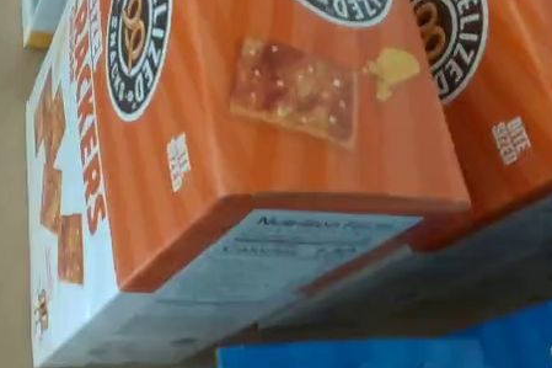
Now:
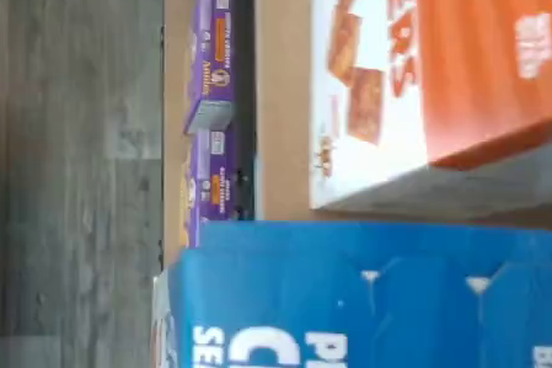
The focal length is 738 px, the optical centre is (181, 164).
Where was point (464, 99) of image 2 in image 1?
[139, 221]
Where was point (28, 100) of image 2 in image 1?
out of view
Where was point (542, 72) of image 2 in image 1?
[184, 182]
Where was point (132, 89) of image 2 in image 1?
out of view
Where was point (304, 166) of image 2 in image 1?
[27, 325]
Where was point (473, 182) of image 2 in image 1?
[167, 309]
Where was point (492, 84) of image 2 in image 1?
[155, 203]
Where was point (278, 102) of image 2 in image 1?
out of view
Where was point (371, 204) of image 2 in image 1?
[90, 353]
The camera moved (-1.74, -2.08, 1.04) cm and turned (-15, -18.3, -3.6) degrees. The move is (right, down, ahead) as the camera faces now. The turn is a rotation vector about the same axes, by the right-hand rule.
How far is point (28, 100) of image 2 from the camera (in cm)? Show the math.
Same point in image 1: out of view, so can't triangulate
Depth ≈ 107.2 cm
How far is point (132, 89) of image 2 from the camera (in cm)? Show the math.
Same point in image 1: out of view, so can't triangulate
Depth ≈ 108.9 cm
